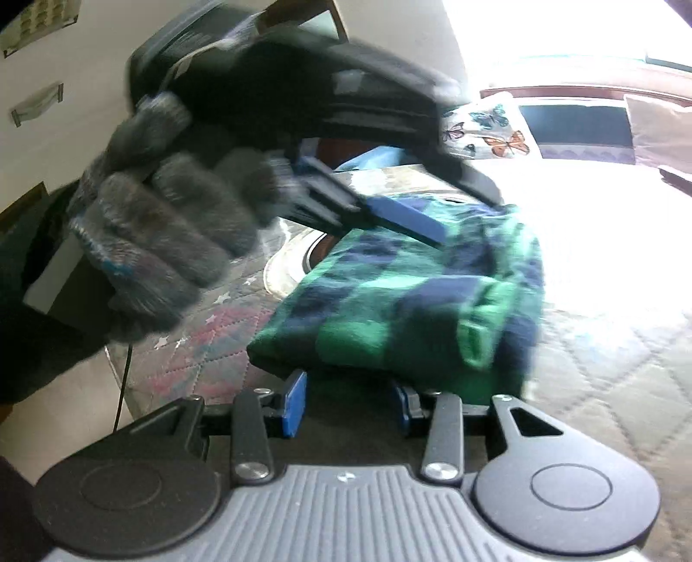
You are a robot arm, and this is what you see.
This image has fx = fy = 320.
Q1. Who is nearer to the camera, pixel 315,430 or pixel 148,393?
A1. pixel 315,430

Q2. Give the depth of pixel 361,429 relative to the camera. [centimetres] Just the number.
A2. 19.3

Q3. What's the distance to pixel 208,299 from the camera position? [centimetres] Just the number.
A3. 43.3

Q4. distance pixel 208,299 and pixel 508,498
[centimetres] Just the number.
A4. 45.0

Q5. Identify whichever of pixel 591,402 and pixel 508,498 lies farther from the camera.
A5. pixel 591,402

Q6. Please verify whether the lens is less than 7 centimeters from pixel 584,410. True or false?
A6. False

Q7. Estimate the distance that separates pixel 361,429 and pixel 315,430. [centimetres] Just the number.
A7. 3.1

